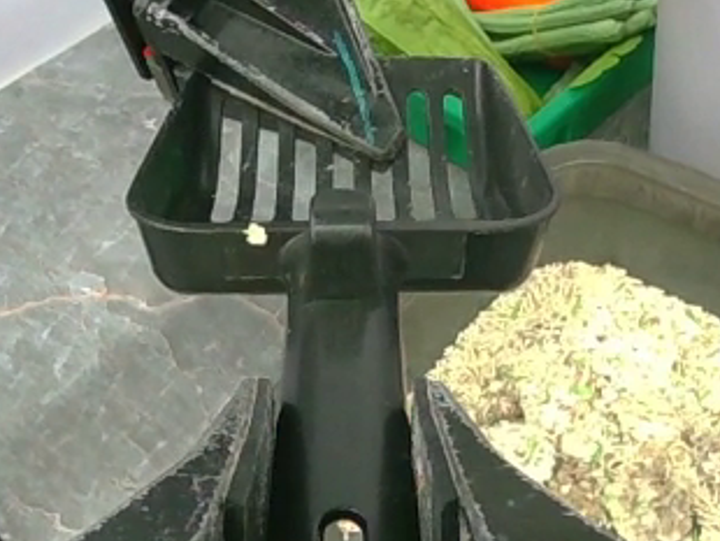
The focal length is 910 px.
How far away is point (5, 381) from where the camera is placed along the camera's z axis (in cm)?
51.0

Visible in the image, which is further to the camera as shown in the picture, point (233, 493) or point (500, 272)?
point (500, 272)

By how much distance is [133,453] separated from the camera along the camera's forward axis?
46.9 centimetres

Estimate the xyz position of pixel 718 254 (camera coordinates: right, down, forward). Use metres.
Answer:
(0.168, -0.007, 0.425)

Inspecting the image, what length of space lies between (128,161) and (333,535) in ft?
1.713

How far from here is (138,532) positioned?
89 millimetres

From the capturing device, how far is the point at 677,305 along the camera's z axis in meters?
0.458

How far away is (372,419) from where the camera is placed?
0.456ft

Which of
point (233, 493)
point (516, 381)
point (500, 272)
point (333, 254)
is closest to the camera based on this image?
point (233, 493)

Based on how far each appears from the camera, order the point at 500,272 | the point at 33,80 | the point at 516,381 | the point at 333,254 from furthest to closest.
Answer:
the point at 33,80 > the point at 516,381 > the point at 500,272 > the point at 333,254

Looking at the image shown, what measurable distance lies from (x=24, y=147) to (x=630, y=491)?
1.513ft

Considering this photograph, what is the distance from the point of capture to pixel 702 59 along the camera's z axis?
0.391 m

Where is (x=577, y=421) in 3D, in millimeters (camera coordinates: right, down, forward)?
(103, 72, 430)

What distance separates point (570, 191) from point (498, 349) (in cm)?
9.3

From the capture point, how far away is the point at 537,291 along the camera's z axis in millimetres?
481

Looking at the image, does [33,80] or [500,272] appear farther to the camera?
[33,80]

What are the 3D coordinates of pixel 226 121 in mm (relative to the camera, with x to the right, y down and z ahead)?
(-42, -46, 286)

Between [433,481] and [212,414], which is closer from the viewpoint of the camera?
[433,481]

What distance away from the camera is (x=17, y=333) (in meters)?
0.531

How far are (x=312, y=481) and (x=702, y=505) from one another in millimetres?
330

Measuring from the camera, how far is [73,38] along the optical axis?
0.736 m

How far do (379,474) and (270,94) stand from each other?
16.9 centimetres

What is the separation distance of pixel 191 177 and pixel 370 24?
12.75 inches
